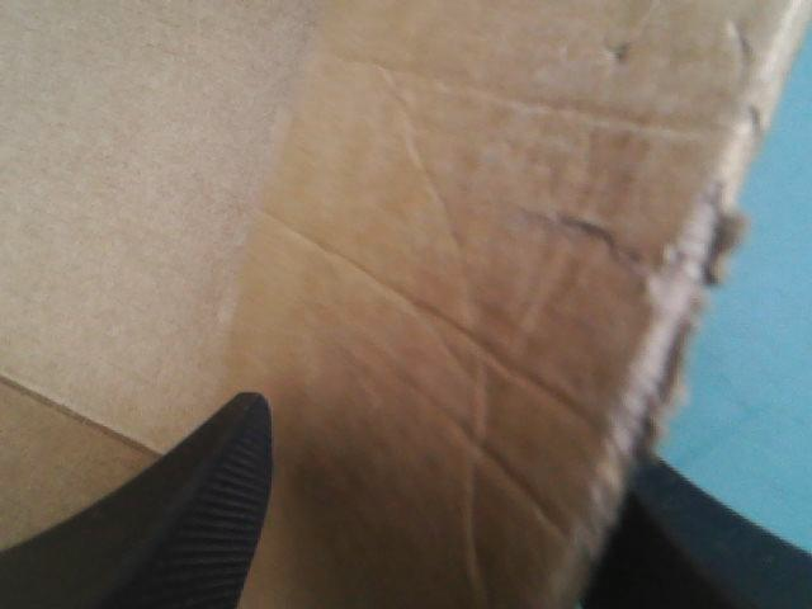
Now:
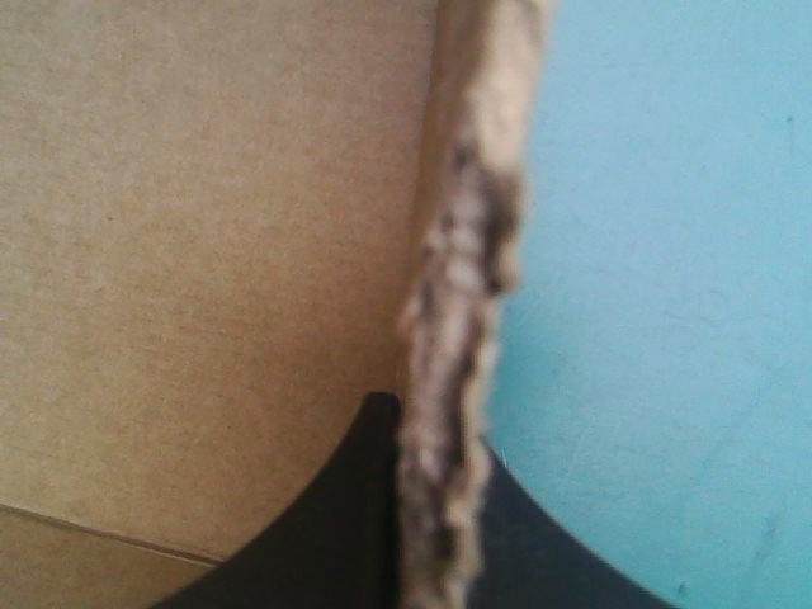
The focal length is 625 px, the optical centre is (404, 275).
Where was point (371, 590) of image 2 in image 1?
on the gripper
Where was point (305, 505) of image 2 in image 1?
on the gripper
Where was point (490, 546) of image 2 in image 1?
on the gripper
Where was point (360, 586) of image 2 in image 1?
on the gripper
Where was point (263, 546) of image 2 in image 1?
on the gripper
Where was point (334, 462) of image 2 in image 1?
on the gripper
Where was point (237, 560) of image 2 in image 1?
on the gripper
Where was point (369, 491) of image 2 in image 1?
on the gripper
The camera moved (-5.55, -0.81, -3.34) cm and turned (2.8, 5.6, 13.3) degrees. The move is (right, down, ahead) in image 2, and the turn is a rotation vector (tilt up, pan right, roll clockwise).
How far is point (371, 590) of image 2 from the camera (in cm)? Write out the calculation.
In image 1: it moves with the camera, so can't triangulate
Depth ≈ 6.2 cm
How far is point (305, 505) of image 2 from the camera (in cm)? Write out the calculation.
In image 1: it moves with the camera, so can't triangulate
Depth ≈ 8.0 cm
